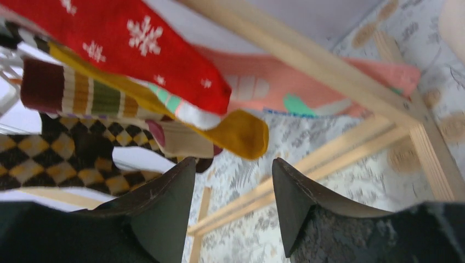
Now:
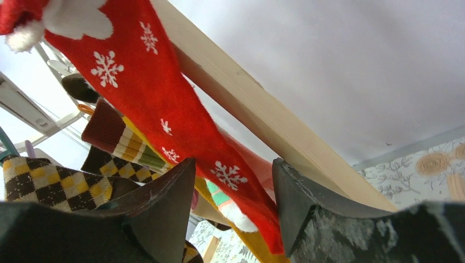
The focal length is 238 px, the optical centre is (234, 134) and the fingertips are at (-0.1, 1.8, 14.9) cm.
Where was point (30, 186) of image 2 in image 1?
out of view
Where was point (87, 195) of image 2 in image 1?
[50, 152]
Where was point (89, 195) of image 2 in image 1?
[52, 151]
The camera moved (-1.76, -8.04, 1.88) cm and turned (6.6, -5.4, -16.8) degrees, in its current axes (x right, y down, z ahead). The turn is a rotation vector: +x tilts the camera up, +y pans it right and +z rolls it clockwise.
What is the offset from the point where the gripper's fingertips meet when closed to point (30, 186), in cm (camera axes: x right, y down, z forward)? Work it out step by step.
Same point in image 1: out of view, so can't triangulate
Depth ≈ 25.8 cm
Right of the camera ≈ -22.4 cm
Down from the camera ≈ 5.7 cm
Offset = (right, down, depth) − fingertips = (-22.4, 5.7, 25.8) − (-0.1, 1.8, 14.9) = (-22.3, 3.9, 10.9) cm
Between the fingers? no
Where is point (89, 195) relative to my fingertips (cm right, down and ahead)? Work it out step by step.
Same point in image 1: (52, 151)
Lens distortion: small
Without the rotation = (52, 151) rotated by (-6.6, 5.4, 16.8) degrees = (83, 129)
Shift in y = 129 − 195 = -66 px
Pixels from centre = 129 − 134 = -5 px
Depth = (focal length × move down − pixels from centre × move ahead) ÷ shift = (238 × (-8.04) − (-5) × 1.88) ÷ (-66) = (-1913.52 − (-9.4)) ÷ (-66) = -1904.12 ÷ (-66) = 28.9 cm
Right of the camera ≈ -17.9 cm
Down from the camera ≈ 7.5 cm
Offset = (right, down, depth) − fingertips = (-17.9, 7.5, 28.9) − (-0.1, 1.8, 14.9) = (-17.8, 5.7, 14.0) cm
Between the fingers? no
